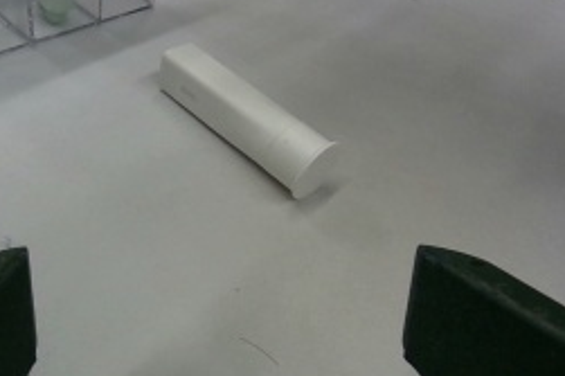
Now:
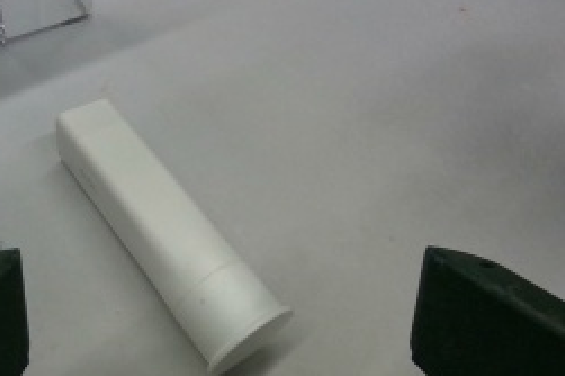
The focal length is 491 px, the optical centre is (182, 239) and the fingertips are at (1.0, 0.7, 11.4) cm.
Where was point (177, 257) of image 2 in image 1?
[263, 121]
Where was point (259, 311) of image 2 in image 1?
[318, 145]
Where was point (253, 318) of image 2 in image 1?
[315, 148]
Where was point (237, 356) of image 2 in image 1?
[312, 183]
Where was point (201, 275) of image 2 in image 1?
[280, 130]
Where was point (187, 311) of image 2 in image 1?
[272, 154]
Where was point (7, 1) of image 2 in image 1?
out of view
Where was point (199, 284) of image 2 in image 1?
[279, 135]
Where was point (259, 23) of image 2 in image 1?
[274, 8]
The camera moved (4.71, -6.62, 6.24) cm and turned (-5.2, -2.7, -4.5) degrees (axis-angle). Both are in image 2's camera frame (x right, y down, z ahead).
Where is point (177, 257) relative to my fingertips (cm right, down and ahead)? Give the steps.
Same point in image 1: (263, 121)
Lens distortion: small
Corrected for the turn = (263, 121) rotated by (5.2, 2.7, 4.5) degrees = (301, 79)
Disparity in y = 79 − 257 = -178 px
Pixels from centre = 79 − 239 = -160 px
Depth = (focal length × move down − pixels from centre × move ahead) / disparity = (491 × (-6.62) − (-160) × 6.24) / (-178) = (-3250.42 − (-998.4)) / (-178) = -2252.02 / (-178) = 12.7 cm
Right of the camera = (x − centre x) × depth / focal length = (177 − 182) × 12.7 / 491 = -0.1 cm
Down from the camera = (y − centre y) × depth / focal length = (257 − 239) × 12.7 / 491 = 0.5 cm
From the fingertips = (right, down, depth) − fingertips = (-0.1, 0.5, 12.7) − (1.0, 0.7, 11.4) = (-1.1, -0.2, 1.3) cm
Between the fingers? maybe
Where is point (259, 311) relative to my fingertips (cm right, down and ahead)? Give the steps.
Same point in image 1: (318, 145)
Lens distortion: small
Corrected for the turn = (318, 145) rotated by (5.2, 2.7, 4.5) degrees = (355, 109)
Disparity in y = 109 − 311 = -202 px
Pixels from centre = 109 − 239 = -130 px
Depth = (focal length × move down − pixels from centre × move ahead) / disparity = (491 × (-6.62) − (-130) × 6.24) / (-202) = (-3250.42 − (-811.2)) / (-202) = -2439.22 / (-202) = 12.1 cm
Right of the camera = (x − centre x) × depth / focal length = (259 − 182) × 12.1 / 491 = 1.9 cm
Down from the camera = (y − centre y) × depth / focal length = (311 − 239) × 12.1 / 491 = 1.8 cm
From the fingertips = (right, down, depth) − fingertips = (1.9, 1.8, 12.1) − (1.0, 0.7, 11.4) = (0.9, 1.1, 0.7) cm
Between the fingers? maybe
